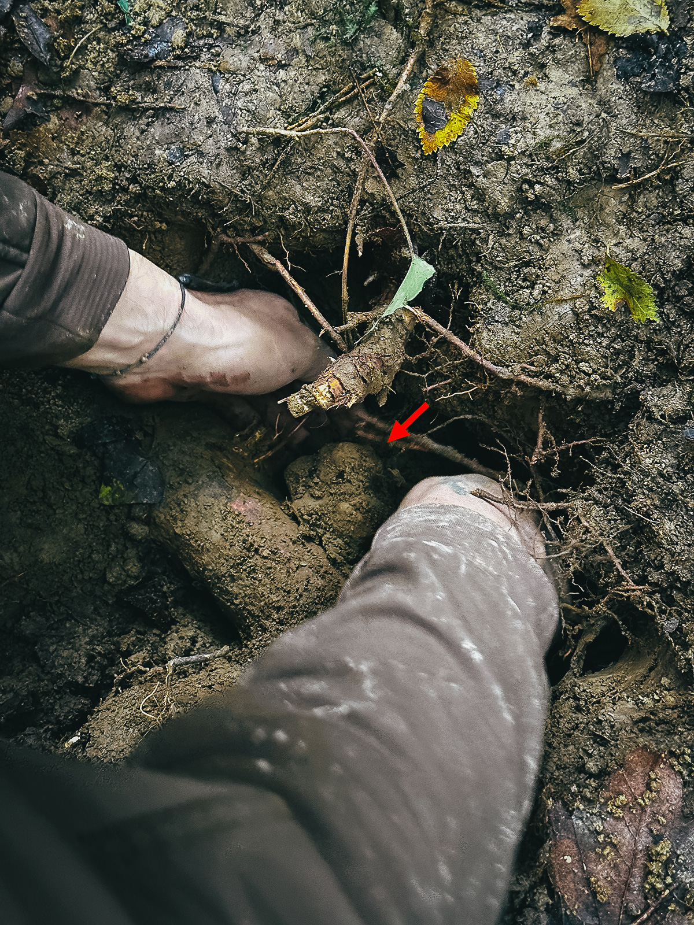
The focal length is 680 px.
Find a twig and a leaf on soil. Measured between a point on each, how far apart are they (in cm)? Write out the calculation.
Twig: at (360, 143), depth ≈ 40.8 cm
Leaf on soil: at (446, 104), depth ≈ 40.0 cm
Difference in the image plane ≈ 5.4 cm
Depth difference = 40.8 - 40.0 = 0.8 cm
Total distance = sqrt(difference in the image plane^2 + depth difference^2) = sqrt(5.4^2 + 0.8^2) = 5.5 cm
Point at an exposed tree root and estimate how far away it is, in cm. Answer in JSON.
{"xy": [480, 359], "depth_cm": 41.3}
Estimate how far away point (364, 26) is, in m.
0.403
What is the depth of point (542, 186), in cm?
40.0
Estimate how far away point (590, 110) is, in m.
0.392
